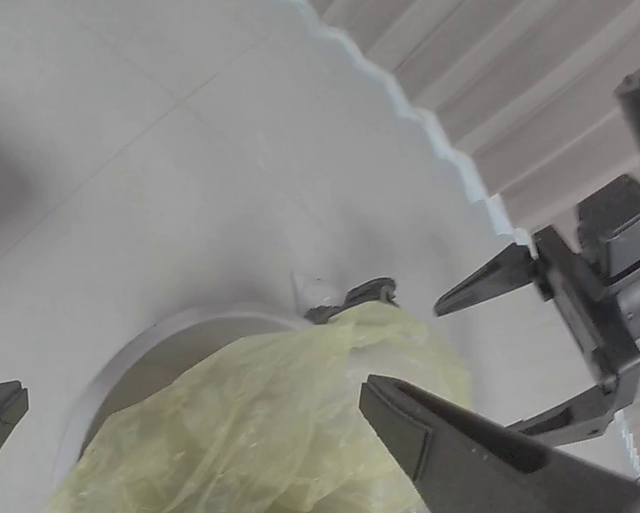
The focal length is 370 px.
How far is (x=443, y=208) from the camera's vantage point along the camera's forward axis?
104.7 centimetres

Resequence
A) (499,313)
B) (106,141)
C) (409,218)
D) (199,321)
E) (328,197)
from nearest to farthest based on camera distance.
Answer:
(199,321), (106,141), (328,197), (409,218), (499,313)

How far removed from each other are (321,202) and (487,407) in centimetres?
64.5

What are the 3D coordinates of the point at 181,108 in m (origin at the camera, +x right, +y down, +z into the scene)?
(-0.227, -0.254, 0.564)

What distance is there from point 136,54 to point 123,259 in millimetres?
401

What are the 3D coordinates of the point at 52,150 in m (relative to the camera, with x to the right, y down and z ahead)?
(-0.351, -0.139, 0.386)

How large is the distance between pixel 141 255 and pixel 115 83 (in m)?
0.30

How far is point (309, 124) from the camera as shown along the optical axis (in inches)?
30.80

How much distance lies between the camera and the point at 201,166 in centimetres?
55.0

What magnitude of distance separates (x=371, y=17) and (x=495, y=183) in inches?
25.64

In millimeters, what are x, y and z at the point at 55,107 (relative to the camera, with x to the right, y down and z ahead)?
(-372, -216, 405)

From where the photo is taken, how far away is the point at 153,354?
198 millimetres

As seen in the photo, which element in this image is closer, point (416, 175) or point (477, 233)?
point (416, 175)

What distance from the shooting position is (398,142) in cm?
102.3

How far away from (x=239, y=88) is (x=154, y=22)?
23.0 centimetres

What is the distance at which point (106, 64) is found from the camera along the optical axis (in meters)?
0.49

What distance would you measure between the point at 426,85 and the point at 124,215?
1.00 m

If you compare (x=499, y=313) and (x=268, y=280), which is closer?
(x=268, y=280)

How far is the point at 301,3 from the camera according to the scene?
1030 mm

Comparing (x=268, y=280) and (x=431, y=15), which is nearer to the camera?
(x=268, y=280)

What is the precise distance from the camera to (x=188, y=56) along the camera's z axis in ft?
2.04

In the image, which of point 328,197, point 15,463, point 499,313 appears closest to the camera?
point 15,463

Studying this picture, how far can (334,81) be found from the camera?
0.94 meters
